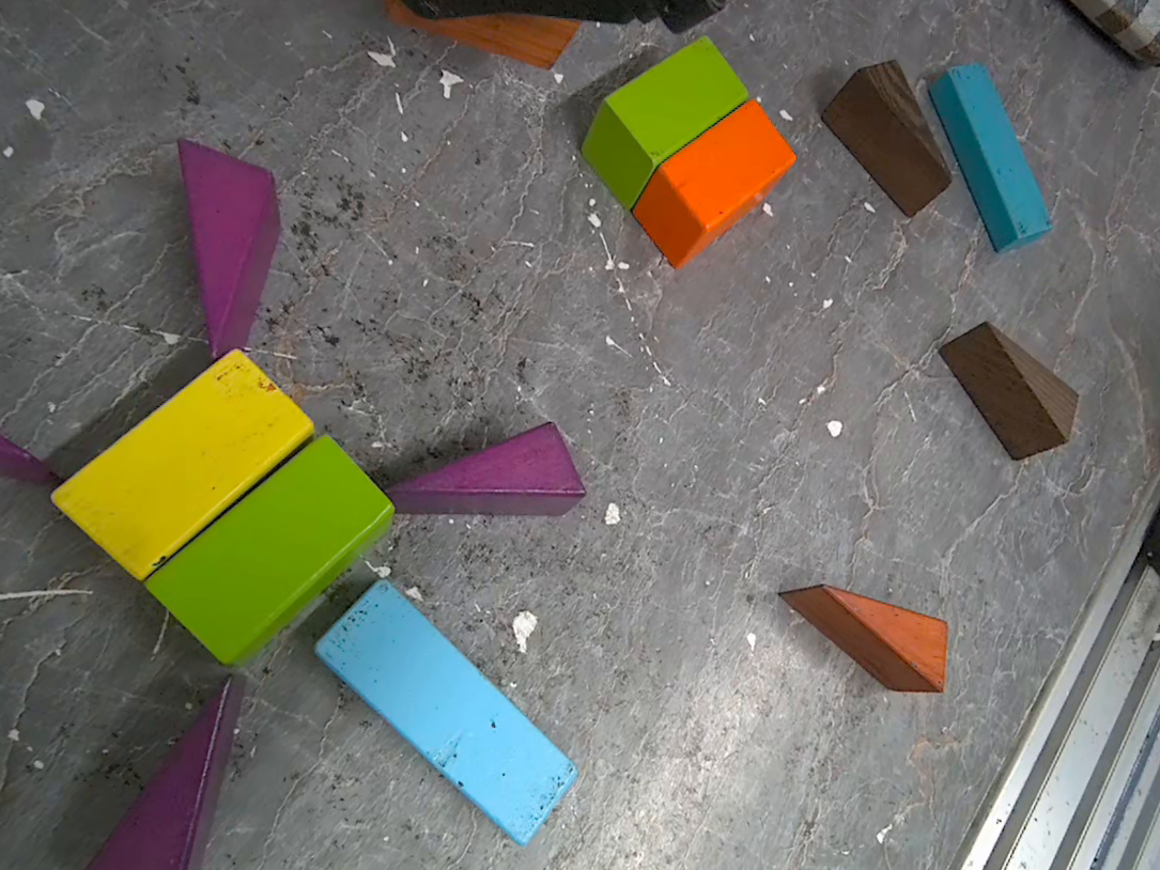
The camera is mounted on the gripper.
Query: Tell me the distance between the light-blue bar near column 385, row 650 and the orange brick near column 720, row 177.
Result: 20 cm
Query: Tell me if the orange brick near column 720, row 177 would slide into a 2 cm opening without touching the sides.
Result: no
Query: Is it the orange brick near column 720, row 177 or the light-blue bar near column 385, row 650 that's larger?
Result: the light-blue bar
Query: Depth-wise, which is further back, the light-blue bar near column 385, row 650 or the orange brick near column 720, row 177?
Result: the orange brick
Query: Taking depth into account, what's the distance between the yellow brick near column 171, row 476 and the green brick near column 278, row 547?
Result: 3 cm
